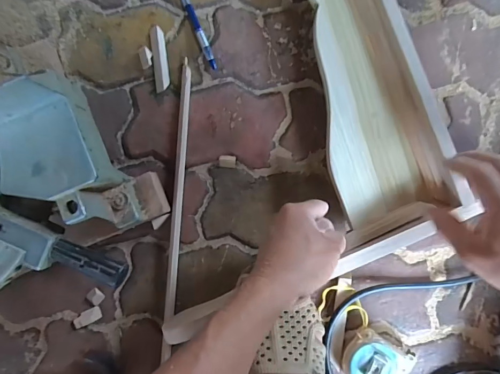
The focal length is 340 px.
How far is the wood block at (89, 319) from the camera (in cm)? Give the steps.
Endpoints: (73, 324), (101, 311)
Real span: about 4.3 cm
Span in pixels = sqrt((101 - 73)^2 + (324 - 311)^2) = 31 px
Distance from the camera = focal length * real span / span in pixels = 340 * 4.3 / 31 = 47.2 cm
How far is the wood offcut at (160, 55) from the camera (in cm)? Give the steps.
Endpoints: (156, 25), (163, 91)
Real span: about 9.4 cm
Span in pixels = sqrt((163 - 156)^2 + (91 - 25)^2) = 66 px
Distance from the camera = focal length * real span / span in pixels = 340 * 9.4 / 66 = 48.4 cm
